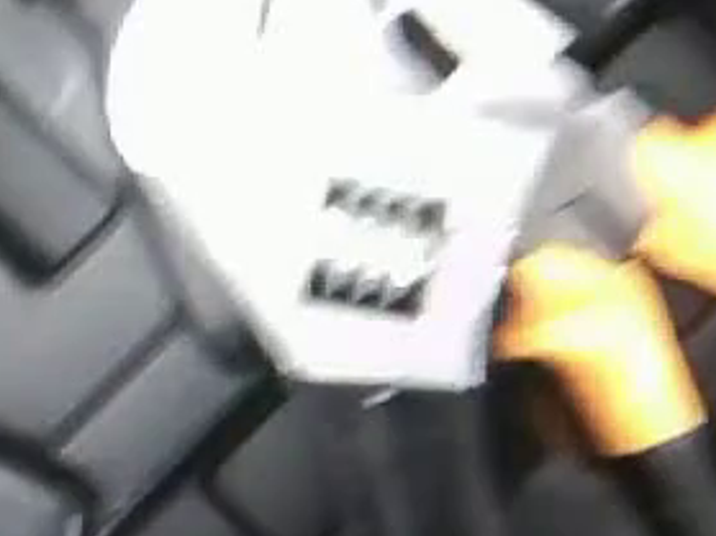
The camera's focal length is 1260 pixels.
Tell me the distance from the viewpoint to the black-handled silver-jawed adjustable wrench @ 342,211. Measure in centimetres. 15.8 cm.
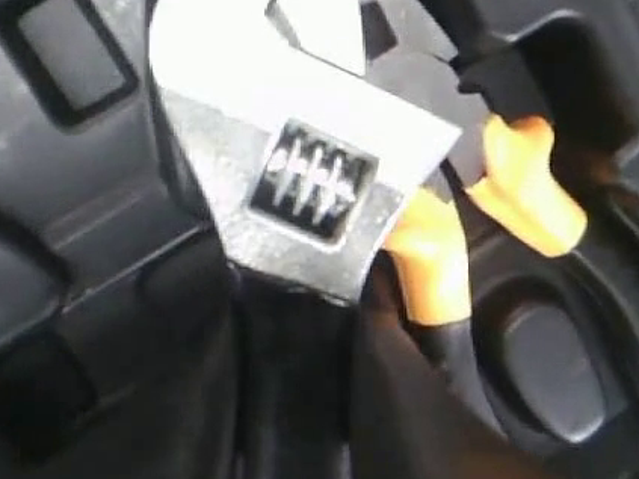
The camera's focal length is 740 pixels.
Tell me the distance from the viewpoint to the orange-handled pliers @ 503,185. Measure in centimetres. 15.3 cm.
